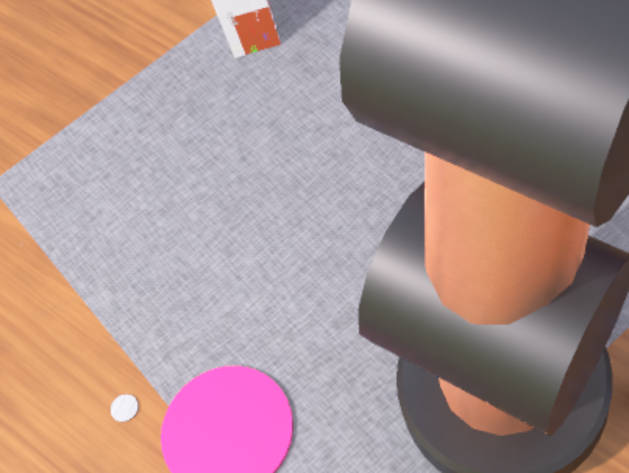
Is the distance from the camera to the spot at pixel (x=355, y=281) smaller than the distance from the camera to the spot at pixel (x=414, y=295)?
No
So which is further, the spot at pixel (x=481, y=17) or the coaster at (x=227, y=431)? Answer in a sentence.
Out of the spot at pixel (x=481, y=17) and the coaster at (x=227, y=431), the one further from the camera is the coaster at (x=227, y=431).
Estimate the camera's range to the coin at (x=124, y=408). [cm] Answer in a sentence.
Relative to the camera, the coin at (x=124, y=408) sits at a depth of 75.2 cm.
